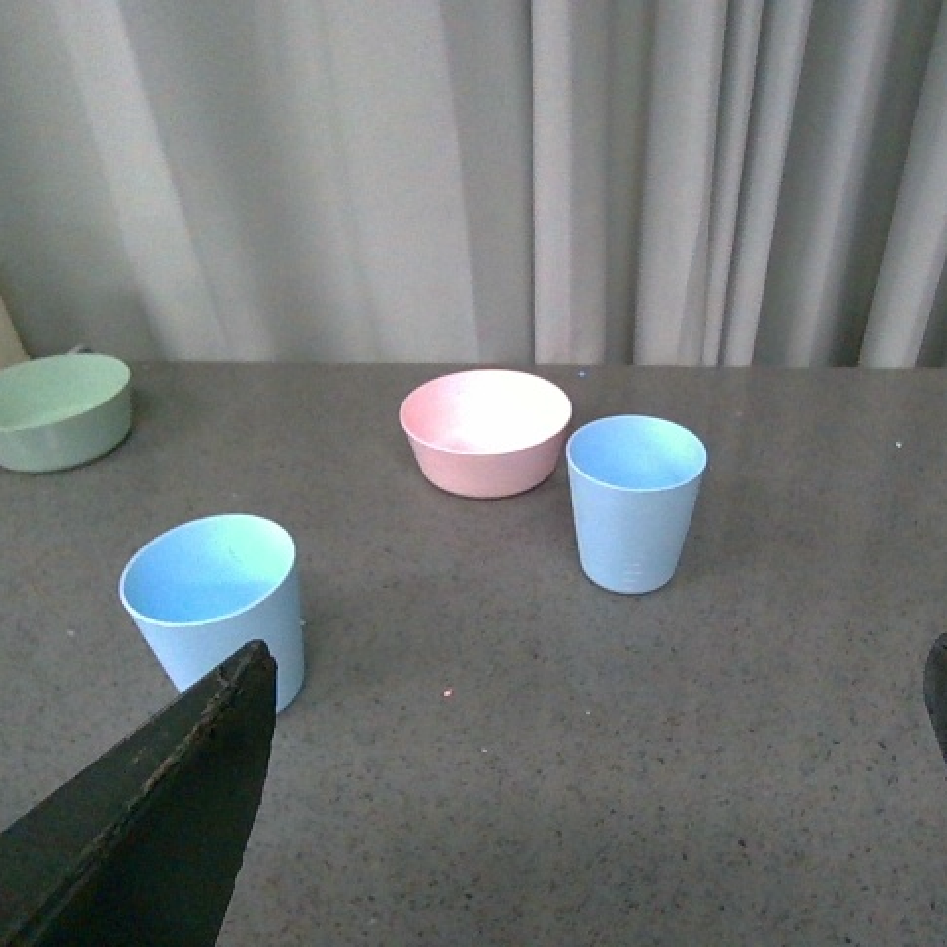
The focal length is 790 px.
Q1. Robot, how far forward along the gripper's pointing direction is the cup at 636,468 from your fingertips in cm?
A1. 34.0 cm

Q2. In this picture, the cup at 636,468 is left of the gripper or right?
A2. Right

